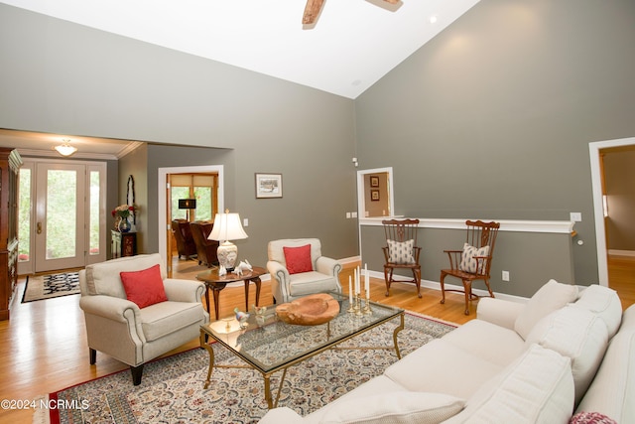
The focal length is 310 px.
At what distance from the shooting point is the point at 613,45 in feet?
13.0

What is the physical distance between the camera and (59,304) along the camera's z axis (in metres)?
4.42

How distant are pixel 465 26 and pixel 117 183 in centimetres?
825

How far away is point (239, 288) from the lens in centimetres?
500

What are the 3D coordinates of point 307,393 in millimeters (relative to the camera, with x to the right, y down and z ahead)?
(-74, 1290, 2197)

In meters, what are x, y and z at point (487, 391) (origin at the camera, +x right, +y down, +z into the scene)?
(0.46, 0.48, 0.83)

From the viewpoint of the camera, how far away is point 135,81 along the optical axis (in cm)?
412

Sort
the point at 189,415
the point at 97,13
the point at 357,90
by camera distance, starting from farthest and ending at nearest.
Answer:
the point at 357,90
the point at 97,13
the point at 189,415

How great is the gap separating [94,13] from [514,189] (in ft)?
20.0

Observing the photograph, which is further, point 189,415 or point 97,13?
point 97,13

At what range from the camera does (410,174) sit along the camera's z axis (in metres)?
5.91

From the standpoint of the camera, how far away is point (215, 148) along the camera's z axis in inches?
200

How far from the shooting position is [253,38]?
4547 mm

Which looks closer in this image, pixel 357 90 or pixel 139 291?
pixel 139 291

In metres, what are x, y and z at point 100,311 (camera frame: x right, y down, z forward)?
(-1.72, 0.79, 2.45)

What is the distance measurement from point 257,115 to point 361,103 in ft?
8.21

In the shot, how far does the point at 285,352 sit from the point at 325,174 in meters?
4.74

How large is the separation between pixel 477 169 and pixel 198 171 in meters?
4.70

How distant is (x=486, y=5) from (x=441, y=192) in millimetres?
3020

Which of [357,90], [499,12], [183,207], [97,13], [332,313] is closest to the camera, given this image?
[332,313]

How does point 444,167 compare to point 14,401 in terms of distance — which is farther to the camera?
point 444,167

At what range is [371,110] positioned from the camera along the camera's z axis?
21.4 ft

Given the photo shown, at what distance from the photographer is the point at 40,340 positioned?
10.6ft
